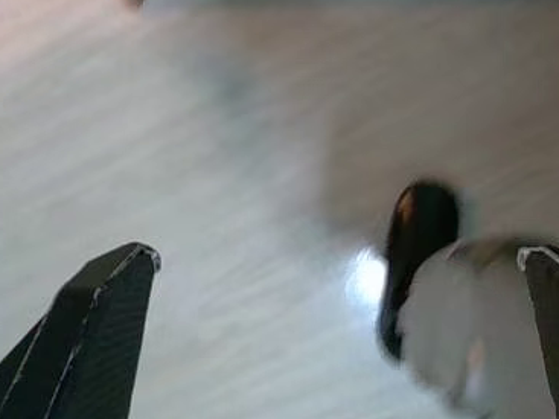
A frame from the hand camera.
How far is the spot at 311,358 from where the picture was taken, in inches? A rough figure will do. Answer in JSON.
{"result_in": 26}

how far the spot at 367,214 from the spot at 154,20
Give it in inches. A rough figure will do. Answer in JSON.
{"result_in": 12}

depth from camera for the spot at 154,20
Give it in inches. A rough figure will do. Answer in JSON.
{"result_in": 26}

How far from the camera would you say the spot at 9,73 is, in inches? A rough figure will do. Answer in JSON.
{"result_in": 27}

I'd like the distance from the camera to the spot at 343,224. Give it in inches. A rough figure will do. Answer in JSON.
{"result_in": 26}

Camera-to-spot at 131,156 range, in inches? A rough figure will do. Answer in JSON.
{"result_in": 26}

